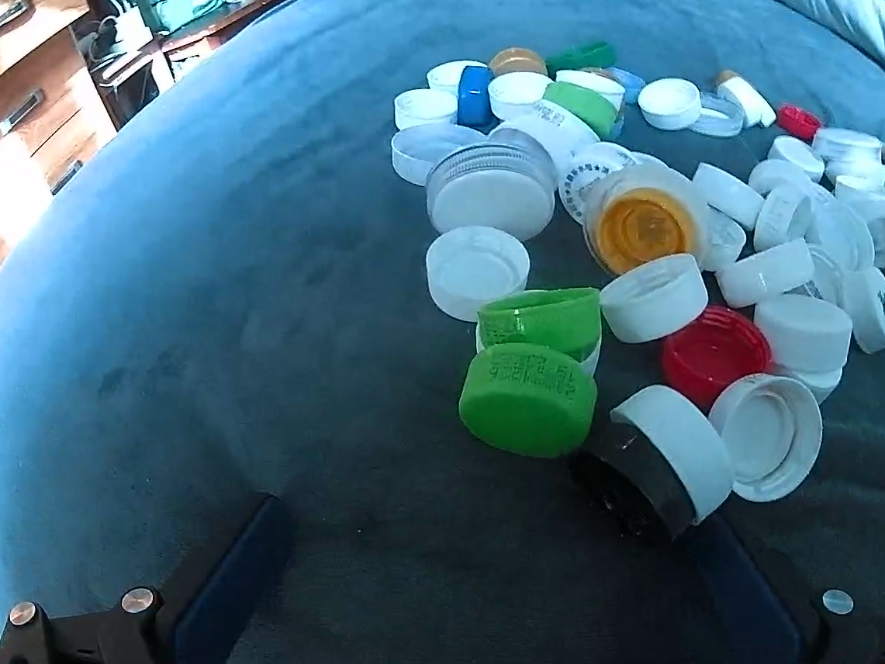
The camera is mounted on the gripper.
Tell me if the green cap at x=527, y=397 would slide into a 1 cm opening without touching the sides.
No.
What distance is there between the green cap at x=527, y=397 and the grey-blue blanket at x=216, y=320 in cm? A rough figure will do.
Around 11 cm.
From the red cap at x=720, y=348, how far is the white cap at x=768, y=422 in cm? A rough figure will do.
Around 3 cm.
